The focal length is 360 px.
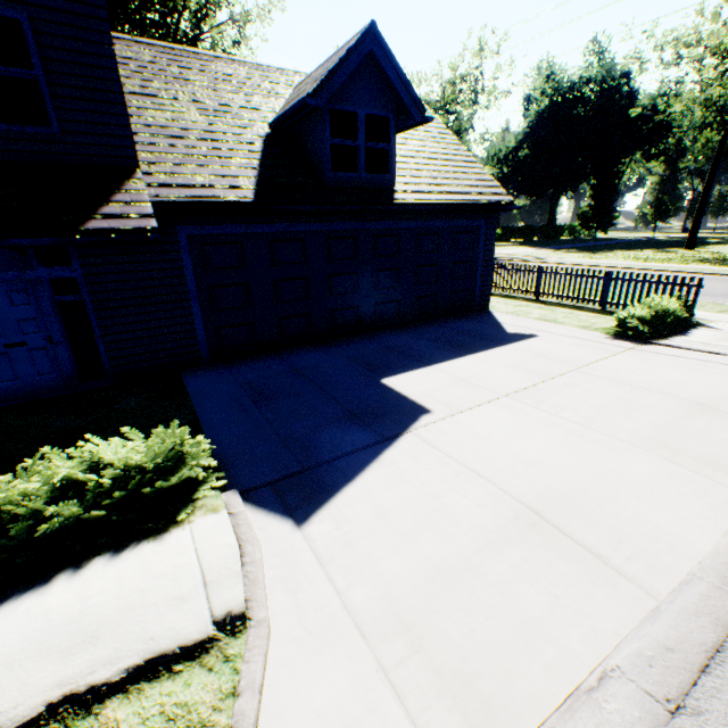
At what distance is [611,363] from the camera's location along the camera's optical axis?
306 inches

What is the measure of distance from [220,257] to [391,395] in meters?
4.86

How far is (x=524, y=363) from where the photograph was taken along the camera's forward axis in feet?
26.0

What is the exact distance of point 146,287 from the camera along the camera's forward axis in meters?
7.37

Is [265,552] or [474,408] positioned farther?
[474,408]

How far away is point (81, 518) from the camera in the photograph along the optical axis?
3451 mm

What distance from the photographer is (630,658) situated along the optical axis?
253 cm

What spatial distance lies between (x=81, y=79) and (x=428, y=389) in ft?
26.0

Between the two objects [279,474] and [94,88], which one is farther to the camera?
[94,88]

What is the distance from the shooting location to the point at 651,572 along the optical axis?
3.12m

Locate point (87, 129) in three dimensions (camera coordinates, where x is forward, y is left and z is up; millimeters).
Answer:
(6258, 4762, 4038)

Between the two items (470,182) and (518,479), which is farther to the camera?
(470,182)

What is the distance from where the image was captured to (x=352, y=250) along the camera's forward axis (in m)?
9.59

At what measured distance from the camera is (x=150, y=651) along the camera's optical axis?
102 inches

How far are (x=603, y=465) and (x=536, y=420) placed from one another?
1239 mm

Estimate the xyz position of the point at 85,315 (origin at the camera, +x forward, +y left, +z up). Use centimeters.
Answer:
(720, 550, 96)

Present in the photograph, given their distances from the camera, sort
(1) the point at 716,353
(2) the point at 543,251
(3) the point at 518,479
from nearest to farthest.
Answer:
(3) the point at 518,479 → (1) the point at 716,353 → (2) the point at 543,251

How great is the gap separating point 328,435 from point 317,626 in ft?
9.22

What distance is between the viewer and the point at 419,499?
13.1 ft

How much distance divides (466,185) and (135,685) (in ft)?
41.8

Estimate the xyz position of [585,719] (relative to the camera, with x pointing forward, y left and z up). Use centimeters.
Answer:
(223, -135, -217)

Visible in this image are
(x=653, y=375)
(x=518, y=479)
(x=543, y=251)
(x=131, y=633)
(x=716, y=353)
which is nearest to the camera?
(x=131, y=633)

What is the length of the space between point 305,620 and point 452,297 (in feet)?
34.8
